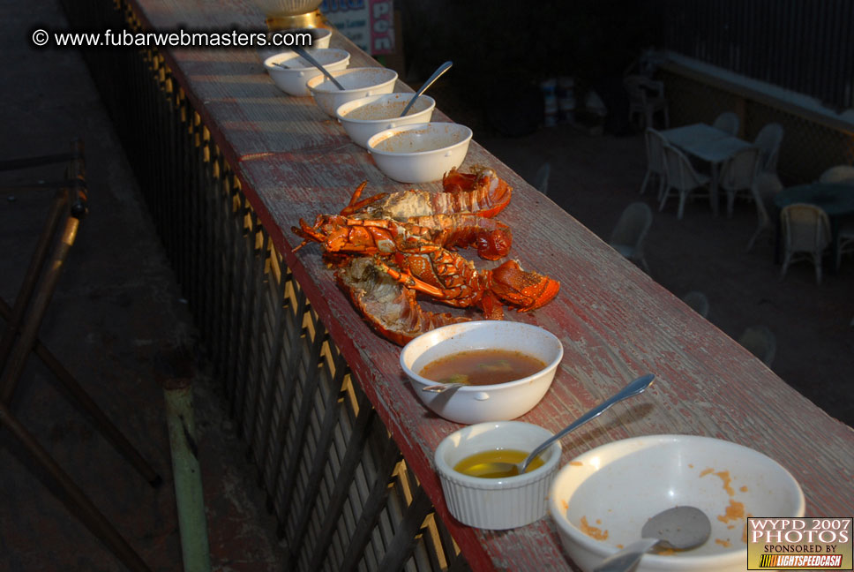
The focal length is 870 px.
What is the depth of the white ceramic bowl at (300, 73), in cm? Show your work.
Opposite edges: (263, 65), (349, 60)
Actual size across the line of sight ≈ 28.2 cm
Apparent size = √((349 − 263)² + (65 − 60)²) = 86 px
Distance = focal length × actual size / apparent size = 870 × 28.2 / 86 = 285.3 cm
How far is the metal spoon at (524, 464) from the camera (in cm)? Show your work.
Opposite edges: (460, 471), (655, 377)
Actual size across the line of sight ≈ 27.4 cm
Apparent size = √((655 − 460)² + (471 − 377)²) = 216 px
Distance = focal length × actual size / apparent size = 870 × 27.4 / 216 = 110.4 cm
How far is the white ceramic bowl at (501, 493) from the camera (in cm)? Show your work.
Opposite edges: (433, 461), (560, 461)
Actual size across the line of sight ≈ 14.9 cm
Apparent size = 560 − 433 = 127 px
Distance = focal length × actual size / apparent size = 870 × 14.9 / 127 = 102.1 cm
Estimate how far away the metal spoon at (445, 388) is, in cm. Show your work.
Opposite edges: (421, 390), (464, 385)
Actual size across the line of sight ≈ 6.0 cm
Apparent size = √((464 − 421)² + (390 − 385)²) = 43 px
Distance = focal length × actual size / apparent size = 870 × 6.0 / 43 = 121.4 cm
